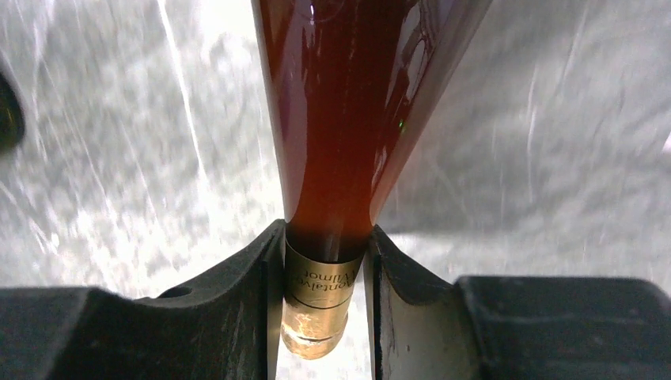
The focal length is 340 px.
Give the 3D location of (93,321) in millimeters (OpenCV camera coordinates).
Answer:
(-27, 14, 37)

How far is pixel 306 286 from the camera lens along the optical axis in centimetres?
12.8

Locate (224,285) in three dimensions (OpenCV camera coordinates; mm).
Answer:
(-27, 22, 79)

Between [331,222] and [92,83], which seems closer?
[331,222]

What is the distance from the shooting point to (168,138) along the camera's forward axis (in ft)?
0.54

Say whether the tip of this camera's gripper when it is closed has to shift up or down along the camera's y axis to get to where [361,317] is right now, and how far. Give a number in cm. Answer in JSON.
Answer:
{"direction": "down", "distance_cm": 5.0}

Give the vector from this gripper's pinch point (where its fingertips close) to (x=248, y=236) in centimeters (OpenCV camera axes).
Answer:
(-4.2, 0.6, 2.9)

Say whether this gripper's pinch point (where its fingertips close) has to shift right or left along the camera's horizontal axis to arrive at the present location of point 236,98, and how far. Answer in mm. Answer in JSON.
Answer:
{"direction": "left", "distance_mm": 39}

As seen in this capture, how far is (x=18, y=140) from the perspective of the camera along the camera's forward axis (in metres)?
0.20

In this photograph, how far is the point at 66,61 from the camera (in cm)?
16.3

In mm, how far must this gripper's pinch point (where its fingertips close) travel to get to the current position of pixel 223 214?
62

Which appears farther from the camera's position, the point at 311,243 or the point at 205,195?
the point at 205,195

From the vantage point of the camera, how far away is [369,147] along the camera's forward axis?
3.79 inches

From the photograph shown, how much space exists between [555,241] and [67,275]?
31.3cm

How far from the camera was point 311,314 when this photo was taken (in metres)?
0.14

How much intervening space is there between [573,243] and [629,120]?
0.05 m

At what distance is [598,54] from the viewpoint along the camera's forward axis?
10.2 cm

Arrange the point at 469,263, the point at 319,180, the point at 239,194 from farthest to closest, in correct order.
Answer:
the point at 239,194 > the point at 469,263 > the point at 319,180

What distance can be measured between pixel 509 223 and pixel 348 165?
0.07 meters

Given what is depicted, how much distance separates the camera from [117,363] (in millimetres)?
41

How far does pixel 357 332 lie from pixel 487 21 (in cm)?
15.7

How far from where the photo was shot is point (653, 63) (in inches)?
3.91

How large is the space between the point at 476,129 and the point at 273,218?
0.10m

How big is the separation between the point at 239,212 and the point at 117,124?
0.248ft

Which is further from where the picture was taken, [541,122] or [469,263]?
[469,263]

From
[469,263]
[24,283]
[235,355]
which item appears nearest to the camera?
[235,355]

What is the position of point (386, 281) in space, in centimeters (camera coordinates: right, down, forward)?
(1.1, 2.4, 8.7)
